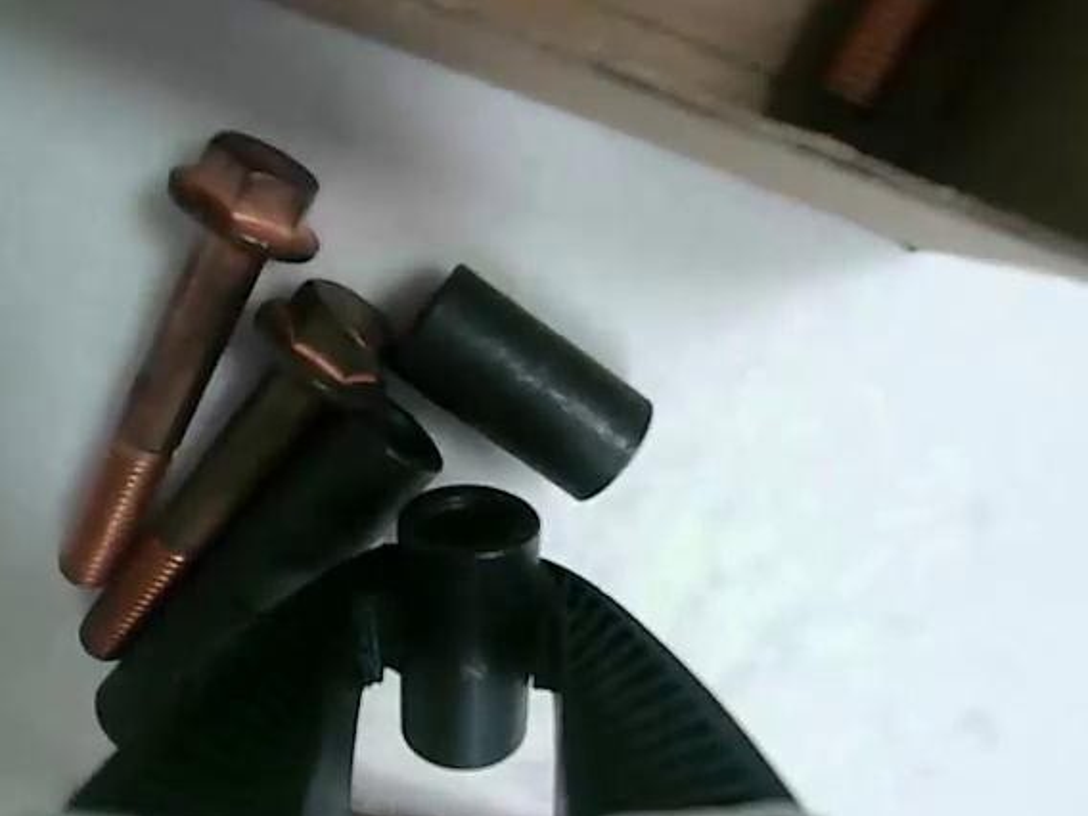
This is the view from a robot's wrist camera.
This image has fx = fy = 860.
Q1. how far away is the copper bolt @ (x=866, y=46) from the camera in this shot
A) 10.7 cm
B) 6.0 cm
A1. A) 10.7 cm

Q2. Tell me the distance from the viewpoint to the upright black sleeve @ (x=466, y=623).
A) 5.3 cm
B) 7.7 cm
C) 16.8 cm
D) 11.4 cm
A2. D) 11.4 cm

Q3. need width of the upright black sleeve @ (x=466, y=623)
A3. 1.9 cm

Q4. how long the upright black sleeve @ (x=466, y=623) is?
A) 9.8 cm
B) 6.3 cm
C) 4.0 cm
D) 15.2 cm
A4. C) 4.0 cm

